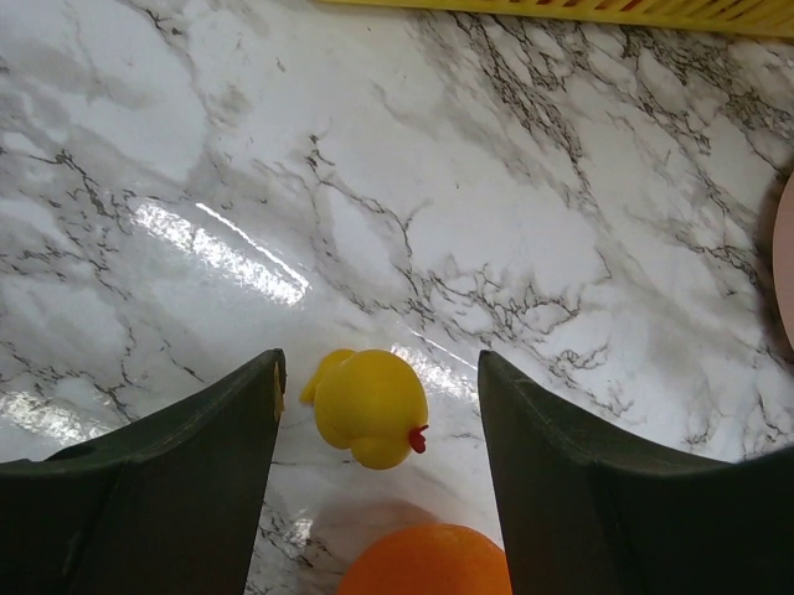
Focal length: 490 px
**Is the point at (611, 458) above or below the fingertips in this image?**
below

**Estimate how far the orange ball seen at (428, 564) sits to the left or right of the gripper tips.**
0.015 m right

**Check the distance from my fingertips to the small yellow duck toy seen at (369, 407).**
0.013 m

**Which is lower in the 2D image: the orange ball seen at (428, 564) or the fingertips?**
the orange ball seen at (428, 564)

